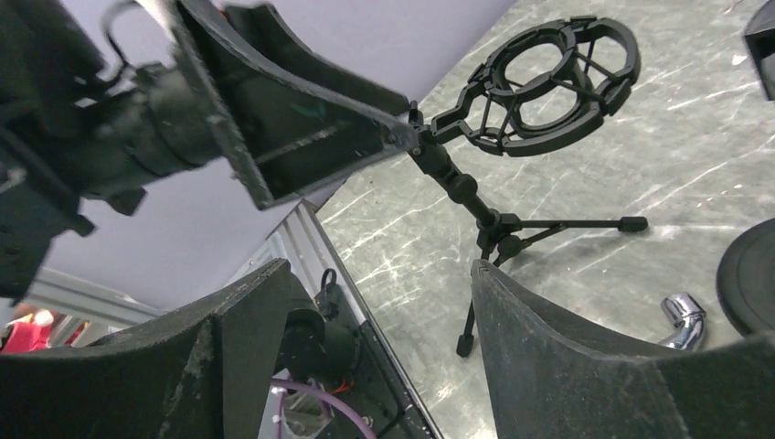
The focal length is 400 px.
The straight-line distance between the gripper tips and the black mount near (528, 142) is 12.1 cm.
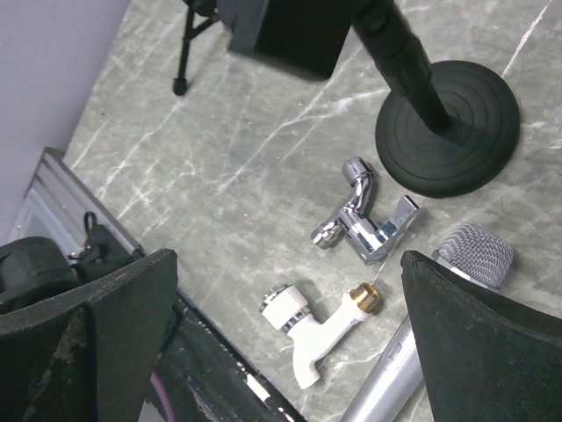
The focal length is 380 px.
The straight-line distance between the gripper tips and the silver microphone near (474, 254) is 15.7 cm.
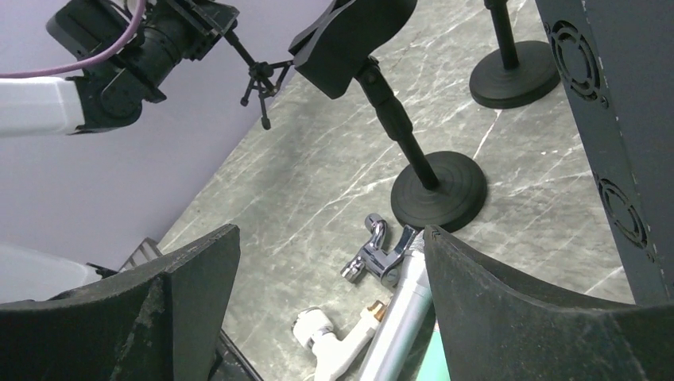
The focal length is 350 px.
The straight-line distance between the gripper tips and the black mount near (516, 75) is 38.2 cm.
